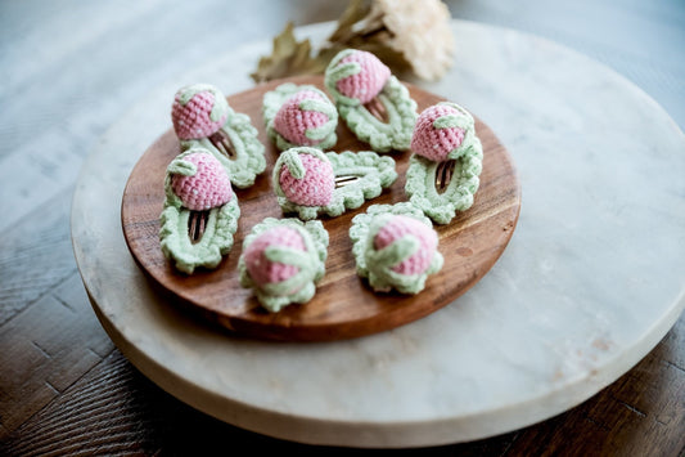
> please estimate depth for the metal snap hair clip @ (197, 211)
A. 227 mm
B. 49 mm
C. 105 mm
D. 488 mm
D. 488 mm
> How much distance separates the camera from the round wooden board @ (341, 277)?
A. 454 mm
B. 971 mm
A. 454 mm
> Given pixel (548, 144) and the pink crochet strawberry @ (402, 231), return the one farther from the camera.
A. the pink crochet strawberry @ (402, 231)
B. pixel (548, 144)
B. pixel (548, 144)
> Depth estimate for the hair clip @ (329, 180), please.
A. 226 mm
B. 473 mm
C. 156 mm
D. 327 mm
B. 473 mm
